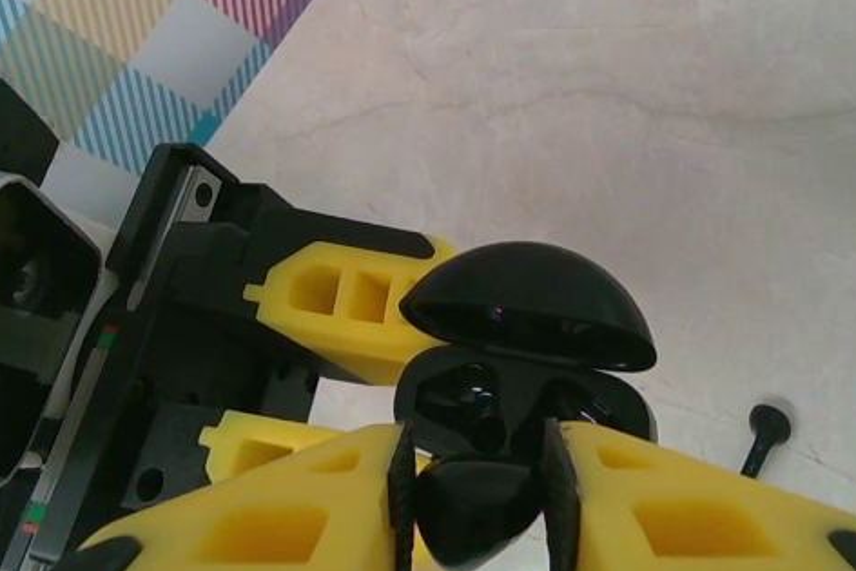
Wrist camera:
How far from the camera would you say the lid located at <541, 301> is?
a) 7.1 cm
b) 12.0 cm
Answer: b
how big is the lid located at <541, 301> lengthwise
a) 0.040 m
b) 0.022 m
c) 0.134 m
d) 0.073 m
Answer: a
